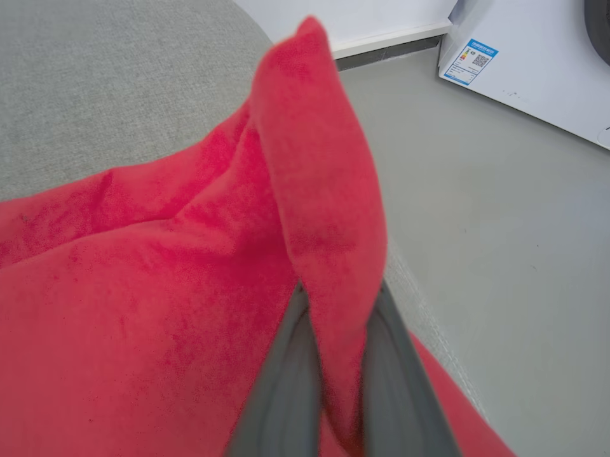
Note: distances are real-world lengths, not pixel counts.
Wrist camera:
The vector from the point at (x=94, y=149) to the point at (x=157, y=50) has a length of 92 millimetres.
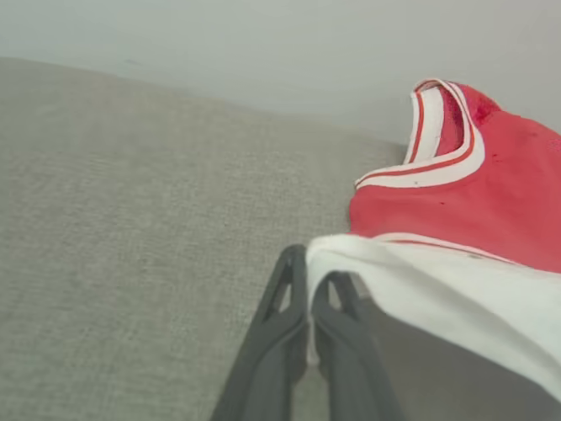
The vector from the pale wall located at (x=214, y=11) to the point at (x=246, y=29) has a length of 37 millimetres.
